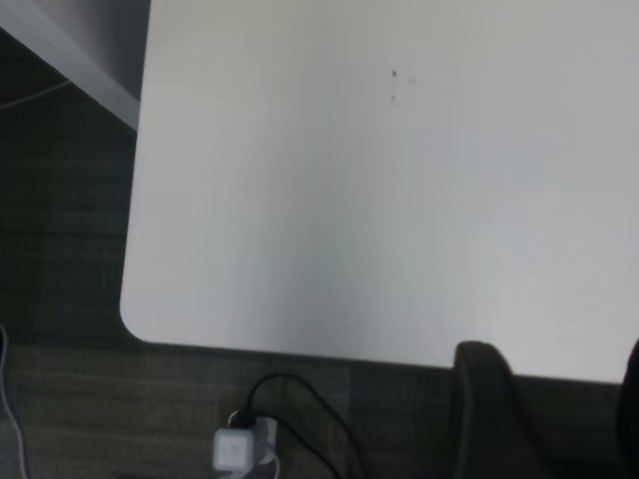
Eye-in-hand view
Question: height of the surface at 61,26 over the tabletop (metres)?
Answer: 0.069

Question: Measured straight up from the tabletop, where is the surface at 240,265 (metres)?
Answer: 0.000

